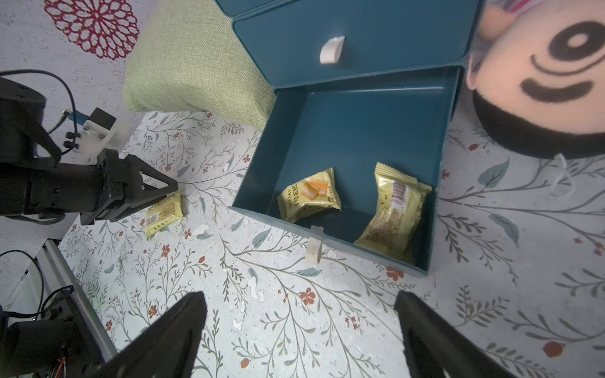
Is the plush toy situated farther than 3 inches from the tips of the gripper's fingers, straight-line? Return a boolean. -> true
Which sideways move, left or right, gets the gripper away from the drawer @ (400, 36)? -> left
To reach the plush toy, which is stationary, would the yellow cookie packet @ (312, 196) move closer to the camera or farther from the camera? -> closer
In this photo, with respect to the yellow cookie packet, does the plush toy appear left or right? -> right
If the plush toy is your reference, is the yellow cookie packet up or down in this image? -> down
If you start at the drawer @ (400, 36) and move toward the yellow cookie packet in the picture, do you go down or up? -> down
